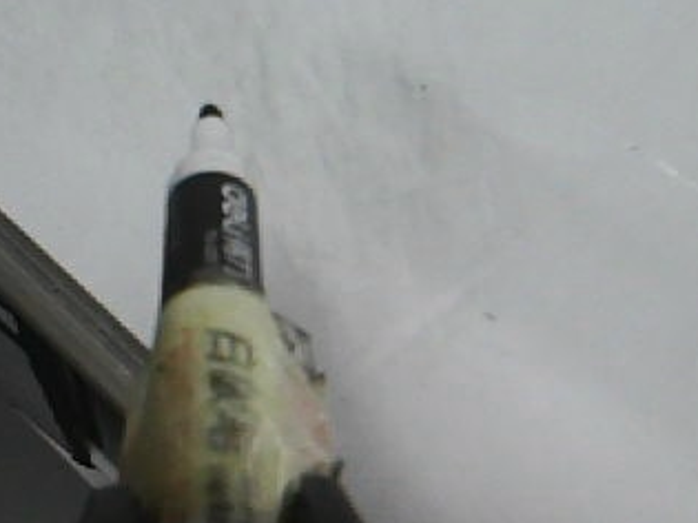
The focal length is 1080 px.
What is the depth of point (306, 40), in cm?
24.9
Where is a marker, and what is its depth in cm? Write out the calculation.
Position in the image: (227, 426)
Endpoints: (122, 465), (333, 465)
Apparent span = 333 - 122 = 211 px
Real span: about 2.4 cm
Distance from the camera = focal length * real span / apparent span = 1080 * 2.4 / 211 = 12.3 cm
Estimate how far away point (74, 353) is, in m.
0.30
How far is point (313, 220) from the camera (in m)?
0.26
